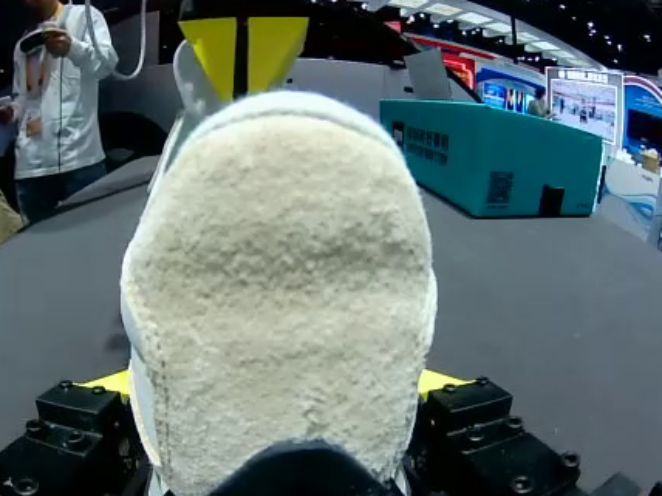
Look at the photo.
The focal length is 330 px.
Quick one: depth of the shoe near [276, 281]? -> Roughly 0.057 metres
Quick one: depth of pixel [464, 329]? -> Roughly 0.192 metres
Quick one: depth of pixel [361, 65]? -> Roughly 2.328 metres
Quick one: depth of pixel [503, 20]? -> Roughly 4.930 metres
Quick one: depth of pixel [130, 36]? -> Roughly 1.851 metres
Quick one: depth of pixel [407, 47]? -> Roughly 2.333 metres
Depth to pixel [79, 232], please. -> Roughly 0.304 metres
